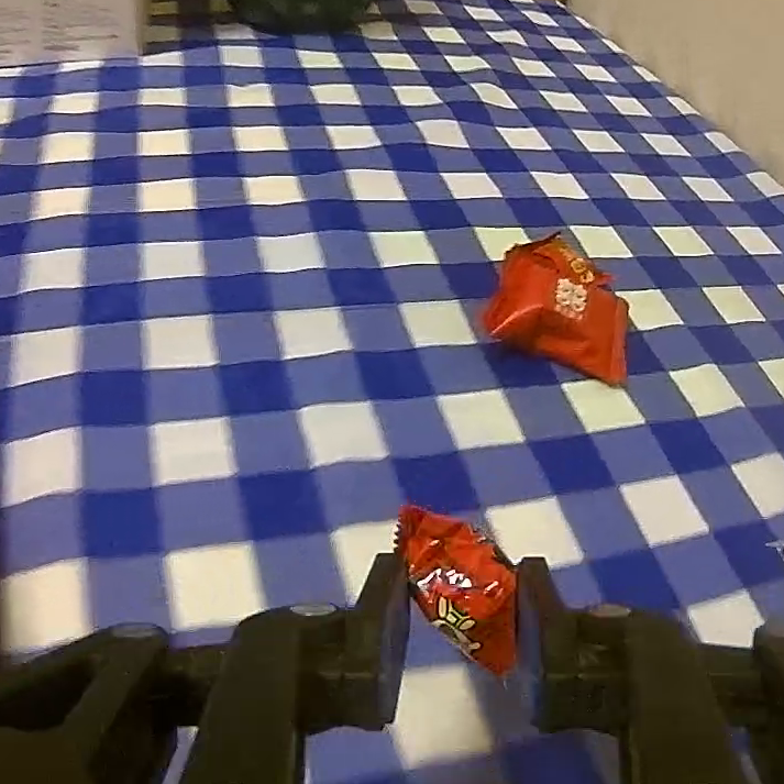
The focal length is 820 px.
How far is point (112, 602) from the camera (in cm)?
22.6
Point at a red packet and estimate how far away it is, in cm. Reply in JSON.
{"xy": [464, 588], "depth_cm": 14.7}
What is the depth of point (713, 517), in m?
0.30
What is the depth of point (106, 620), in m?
0.22
